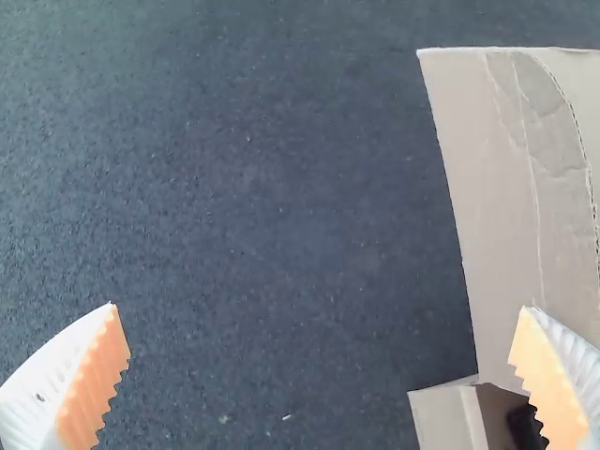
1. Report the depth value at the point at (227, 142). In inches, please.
~11.8 in
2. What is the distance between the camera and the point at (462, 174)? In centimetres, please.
~17.7 cm
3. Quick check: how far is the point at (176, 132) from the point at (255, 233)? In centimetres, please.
~8.3 cm
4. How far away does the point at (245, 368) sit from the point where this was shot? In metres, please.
~0.258 m
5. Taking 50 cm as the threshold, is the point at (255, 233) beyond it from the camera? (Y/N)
N
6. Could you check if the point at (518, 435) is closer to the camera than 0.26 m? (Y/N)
Y
